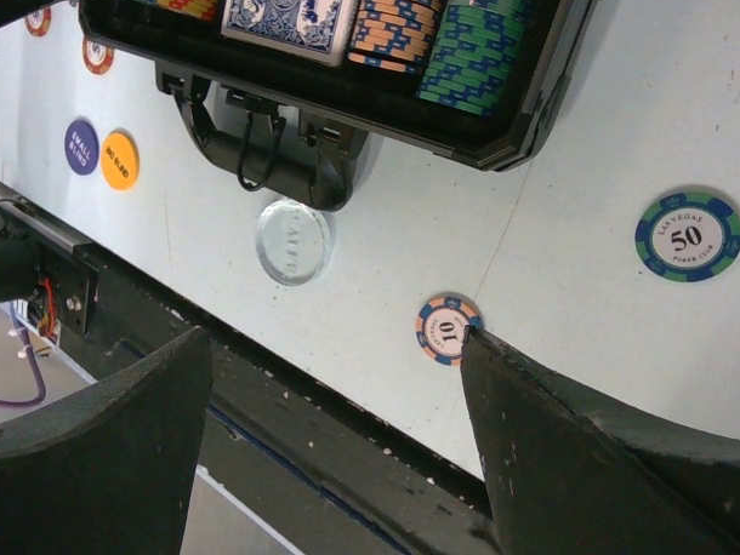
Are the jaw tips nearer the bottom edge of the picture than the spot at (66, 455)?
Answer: No.
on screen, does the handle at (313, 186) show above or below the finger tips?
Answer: Above.
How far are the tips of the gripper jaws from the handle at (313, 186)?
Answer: About 17.5 centimetres.
